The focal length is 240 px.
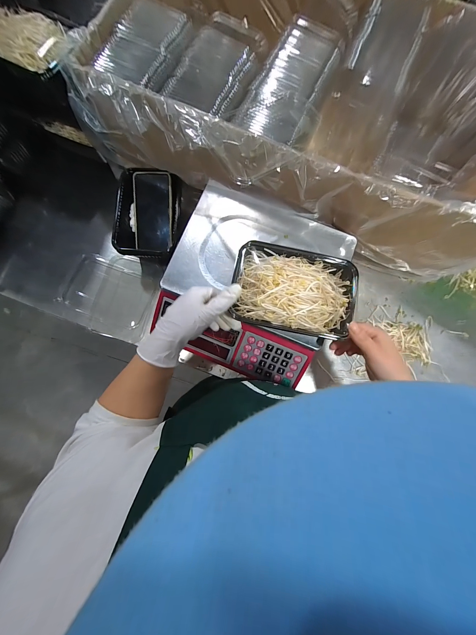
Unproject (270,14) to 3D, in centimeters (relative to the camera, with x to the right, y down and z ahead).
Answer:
(7.0, -64.7, 50.6)

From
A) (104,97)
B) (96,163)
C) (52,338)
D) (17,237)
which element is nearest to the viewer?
(104,97)

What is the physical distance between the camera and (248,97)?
1.281 ft

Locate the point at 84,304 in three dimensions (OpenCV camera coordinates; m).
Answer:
(-0.333, -0.027, 0.513)

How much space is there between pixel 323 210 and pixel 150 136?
0.303 meters

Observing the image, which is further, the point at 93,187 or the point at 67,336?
the point at 67,336

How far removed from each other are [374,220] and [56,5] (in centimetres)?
105.6

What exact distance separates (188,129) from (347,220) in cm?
29.6

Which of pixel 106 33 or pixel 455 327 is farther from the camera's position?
pixel 455 327

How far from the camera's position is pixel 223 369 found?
486mm

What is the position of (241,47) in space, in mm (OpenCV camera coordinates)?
(6, -449, 394)

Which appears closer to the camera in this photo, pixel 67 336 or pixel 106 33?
pixel 106 33

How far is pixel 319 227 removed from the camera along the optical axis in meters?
0.431

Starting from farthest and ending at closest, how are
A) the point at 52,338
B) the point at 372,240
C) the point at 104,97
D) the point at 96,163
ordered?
the point at 52,338
the point at 96,163
the point at 372,240
the point at 104,97

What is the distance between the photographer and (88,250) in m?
0.520

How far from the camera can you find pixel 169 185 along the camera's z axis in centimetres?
47.5

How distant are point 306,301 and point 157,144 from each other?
33.1cm

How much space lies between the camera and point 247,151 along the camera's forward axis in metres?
0.354

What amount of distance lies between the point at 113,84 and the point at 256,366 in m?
0.502

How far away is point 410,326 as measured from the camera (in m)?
0.505

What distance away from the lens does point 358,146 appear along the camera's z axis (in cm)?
54.6

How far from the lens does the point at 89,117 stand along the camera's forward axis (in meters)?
0.388

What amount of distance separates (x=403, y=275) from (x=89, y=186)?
806 mm
